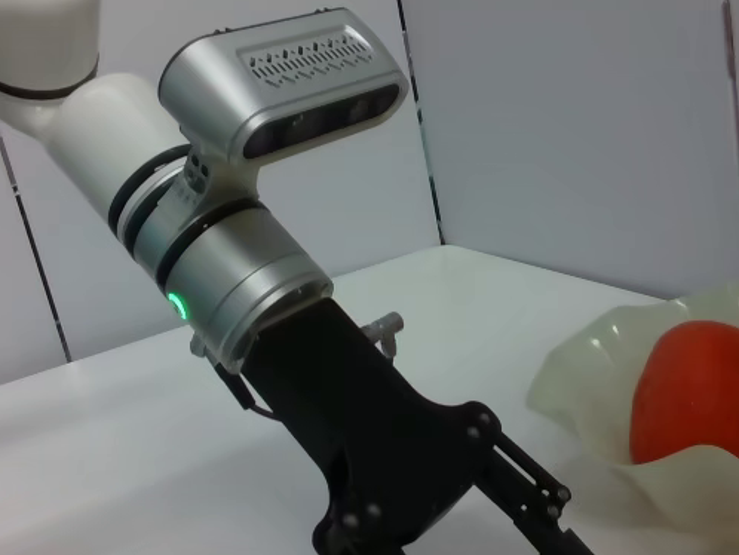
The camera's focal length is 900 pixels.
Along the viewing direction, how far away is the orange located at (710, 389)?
~41.1 cm
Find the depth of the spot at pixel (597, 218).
~74.5 cm
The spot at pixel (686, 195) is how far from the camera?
~65.0 cm
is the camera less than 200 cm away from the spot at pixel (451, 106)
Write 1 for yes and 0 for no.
1
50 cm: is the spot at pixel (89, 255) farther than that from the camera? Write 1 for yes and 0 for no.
1
